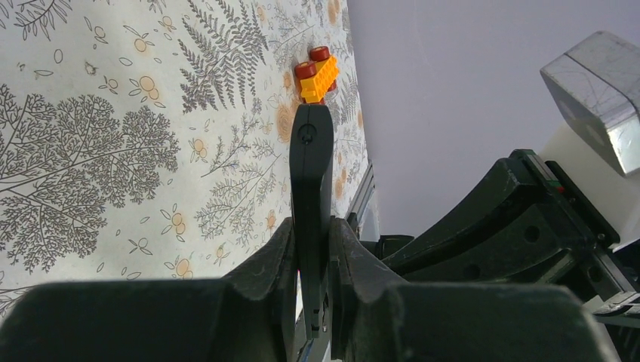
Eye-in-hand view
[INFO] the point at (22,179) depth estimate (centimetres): 15
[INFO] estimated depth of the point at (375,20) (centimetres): 67
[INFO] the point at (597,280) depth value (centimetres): 13
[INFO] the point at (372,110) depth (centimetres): 76
